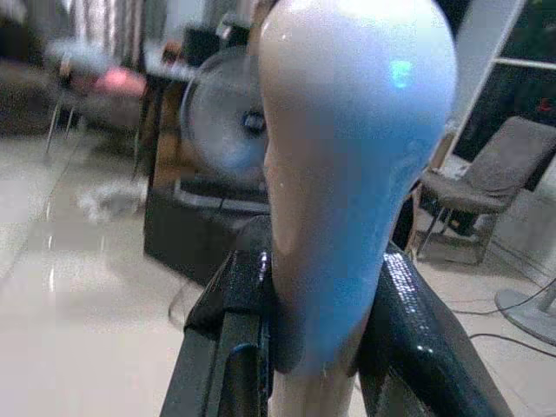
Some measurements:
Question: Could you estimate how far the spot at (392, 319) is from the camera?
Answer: 6.0 cm

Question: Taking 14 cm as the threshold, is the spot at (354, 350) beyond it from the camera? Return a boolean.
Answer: false

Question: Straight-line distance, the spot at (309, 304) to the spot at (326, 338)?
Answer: 0.8 cm

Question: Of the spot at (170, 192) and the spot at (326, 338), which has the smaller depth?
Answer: the spot at (326, 338)

